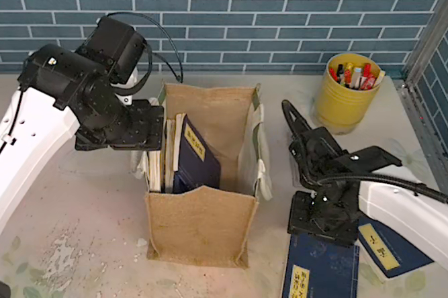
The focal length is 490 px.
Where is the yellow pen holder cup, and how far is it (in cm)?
(351, 81), 106.5 cm
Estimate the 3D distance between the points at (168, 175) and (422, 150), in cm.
61.4
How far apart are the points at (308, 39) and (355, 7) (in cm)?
12.7
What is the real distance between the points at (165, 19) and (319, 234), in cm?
60.7
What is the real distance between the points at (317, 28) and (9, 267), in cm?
85.2
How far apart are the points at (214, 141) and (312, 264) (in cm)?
29.5
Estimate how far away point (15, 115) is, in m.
0.495
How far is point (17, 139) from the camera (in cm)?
48.6
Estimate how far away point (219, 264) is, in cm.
91.4
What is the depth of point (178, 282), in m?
0.901
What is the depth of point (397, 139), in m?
1.118
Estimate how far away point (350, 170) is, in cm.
61.5
